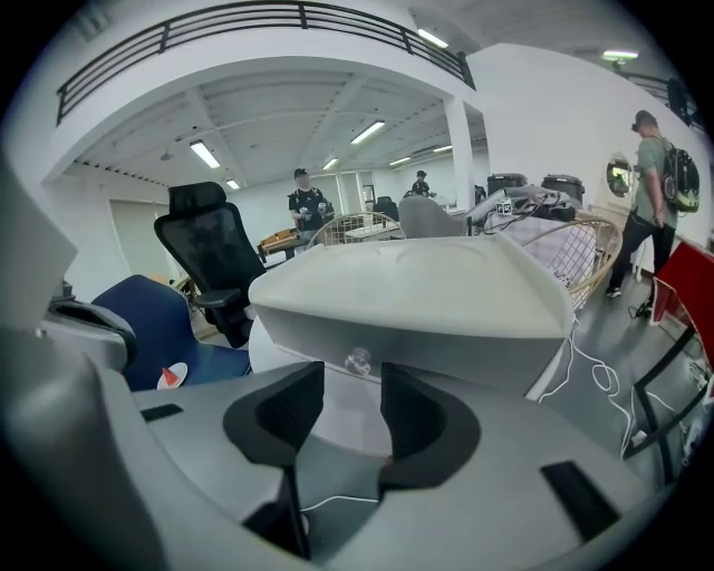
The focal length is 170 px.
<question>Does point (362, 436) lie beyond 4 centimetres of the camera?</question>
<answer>Yes.</answer>
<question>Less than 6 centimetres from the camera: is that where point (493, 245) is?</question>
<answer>No.</answer>
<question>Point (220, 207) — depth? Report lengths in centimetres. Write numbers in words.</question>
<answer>Seventy-nine centimetres.</answer>
